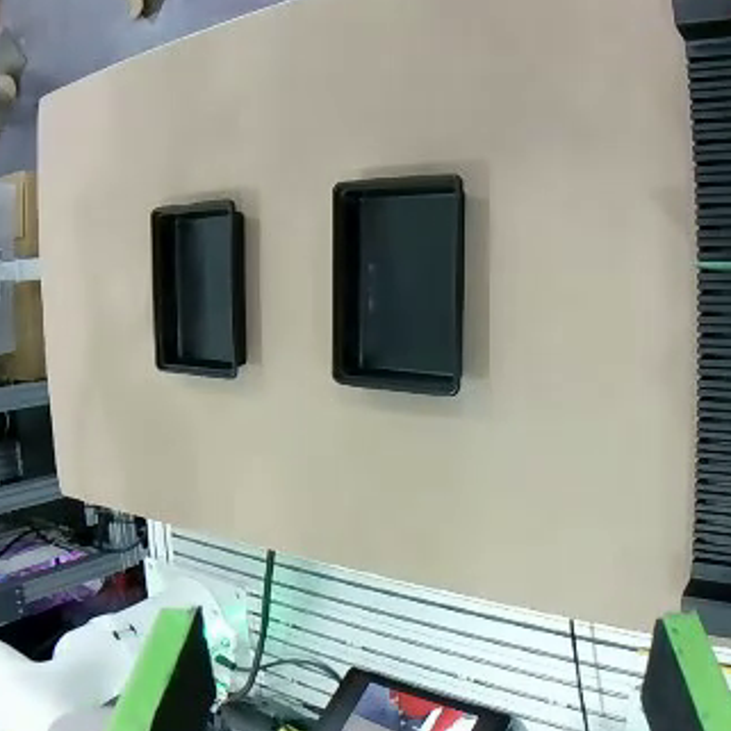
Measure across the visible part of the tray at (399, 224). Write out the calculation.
Real size ≈ 19.1 cm
Opposite edges: (398, 178), (398, 390)
Apparent size = 390 - 178 = 212 px
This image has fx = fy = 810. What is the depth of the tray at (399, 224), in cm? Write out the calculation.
Distance = focal length · real size / apparent size = 810 · 19.1 / 212 = 73.0 cm
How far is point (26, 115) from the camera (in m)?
2.620
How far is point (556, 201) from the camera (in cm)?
64.8
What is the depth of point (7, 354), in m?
2.148
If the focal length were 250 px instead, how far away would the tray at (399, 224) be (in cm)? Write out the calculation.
Distance = focal length · real size / apparent size = 250 · 19.1 / 212 = 22.5 cm
